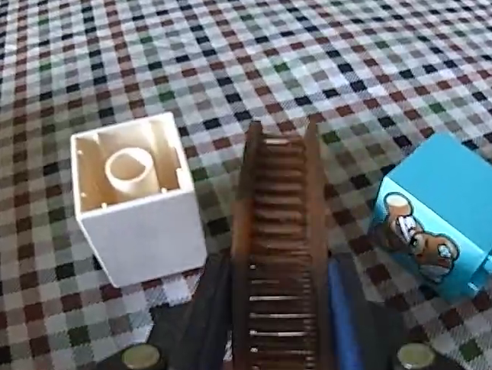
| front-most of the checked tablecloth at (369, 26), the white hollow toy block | the white hollow toy block |
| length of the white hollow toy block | 0.048 m |
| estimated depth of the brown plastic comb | 0.118 m |
